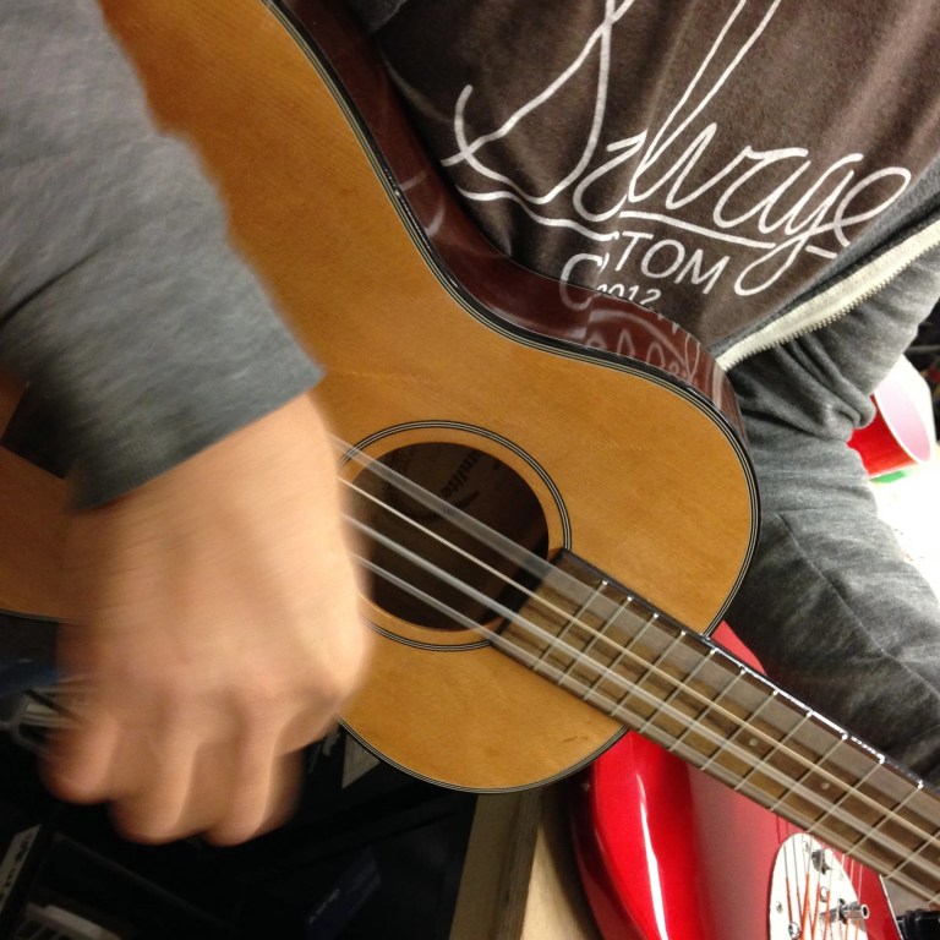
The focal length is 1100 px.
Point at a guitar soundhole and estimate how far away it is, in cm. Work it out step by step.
Location: (446, 536)
Opposite edges: (402, 448), (492, 619)
Span in pixels = sqrt((492 - 402)^2 + (619 - 448)^2) = 193 px
Actual span ≈ 8.1 cm
Distance from the camera = focal length * actual span / span in pixels = 1100 * 8.1 / 193 = 46.2 cm
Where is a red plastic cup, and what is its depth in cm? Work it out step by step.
Location: (897, 424)
Opposite edges: (883, 475), (912, 365)
Span in pixels = sqrt((912 - 883)^2 + (475 - 365)^2) = 114 px
Actual span ≈ 7.6 cm
Distance from the camera = focal length * actual span / span in pixels = 1100 * 7.6 / 114 = 73.3 cm
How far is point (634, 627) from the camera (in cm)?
45.3
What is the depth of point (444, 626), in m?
0.472
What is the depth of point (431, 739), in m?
0.476
